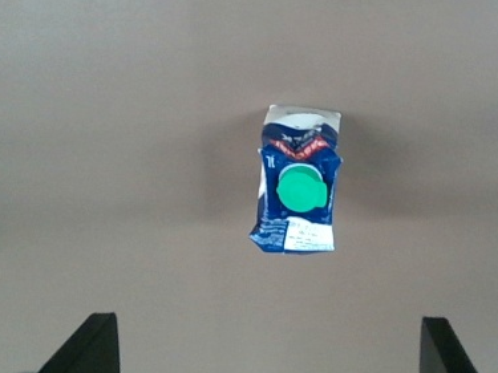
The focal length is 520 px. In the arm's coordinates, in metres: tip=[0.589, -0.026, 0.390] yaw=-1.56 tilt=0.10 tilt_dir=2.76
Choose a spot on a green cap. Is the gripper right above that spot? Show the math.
Green cap: pixel (300, 190)
Going straight down, the gripper lands at: (300, 172)
Offset right in the picture ≈ 0.000 m
Offset up in the picture ≈ -0.013 m
Picture right, in the arm's axes = (cos(yaw), sin(yaw)) = (cos(-1.56), sin(-1.56)) = (0.011, -1.000)
Picture up, in the arm's axes = (-sin(yaw), cos(yaw)) = (1.000, 0.011)
Move = offset right * picture right + offset up * picture up = 0.000 * (0.011, -1.000) + (-0.013) * (1.000, 0.011) = (-0.013, 0.000) m
Goal = tip + move = (0.589, -0.026) + (-0.013, 0.000) = (0.576, -0.026) m
Length of the move = sqrt((-0.013)^2 + 0.000^2) = 0.013 m
Lined up (within 0.02 m)? 0.013 < 0.02, so yes
